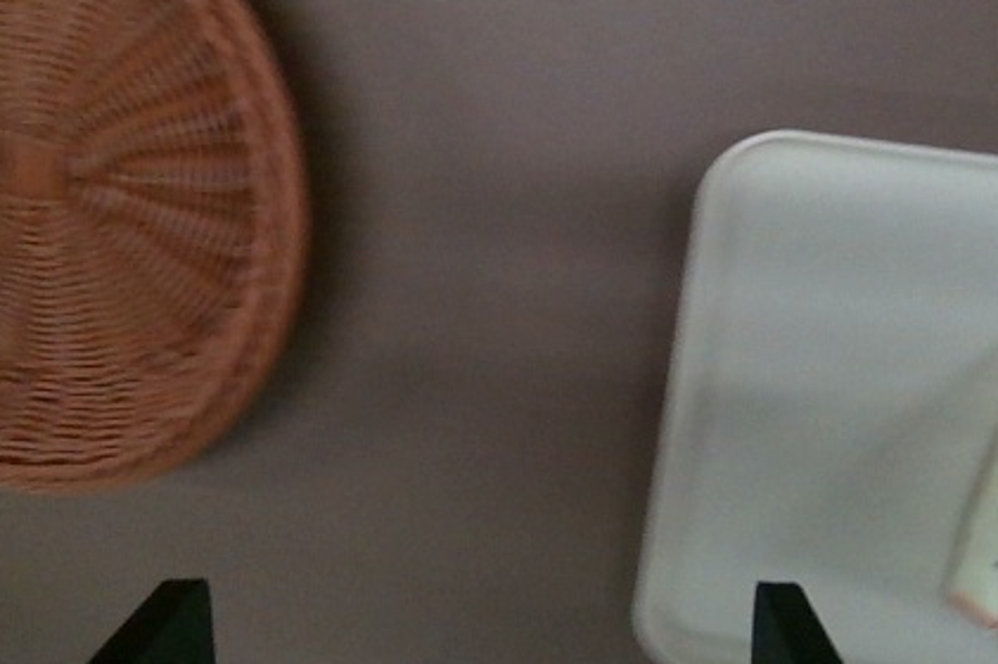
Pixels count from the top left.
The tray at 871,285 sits 27 cm from the gripper's fingertips.
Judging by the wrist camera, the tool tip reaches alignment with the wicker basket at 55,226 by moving up.
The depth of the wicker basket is 43 cm.
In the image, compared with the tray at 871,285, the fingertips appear lower.
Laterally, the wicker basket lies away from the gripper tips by 22 cm left.
